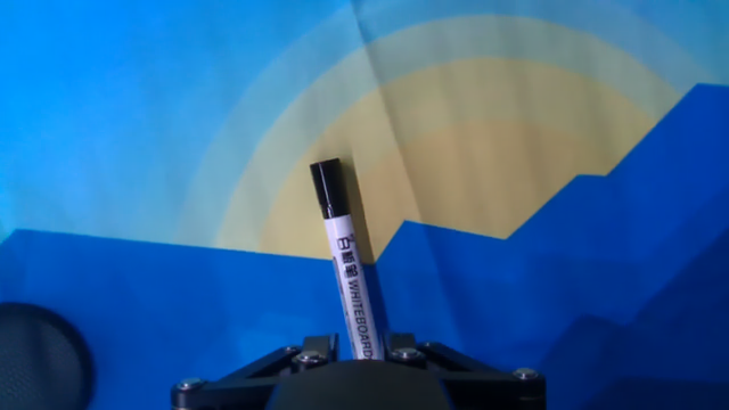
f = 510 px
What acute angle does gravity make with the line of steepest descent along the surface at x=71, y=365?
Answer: 29°
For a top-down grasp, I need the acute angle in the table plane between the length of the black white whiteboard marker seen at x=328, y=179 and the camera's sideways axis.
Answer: 77°
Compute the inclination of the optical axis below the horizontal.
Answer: 85°
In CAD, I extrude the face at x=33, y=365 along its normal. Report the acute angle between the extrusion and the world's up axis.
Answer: 18°
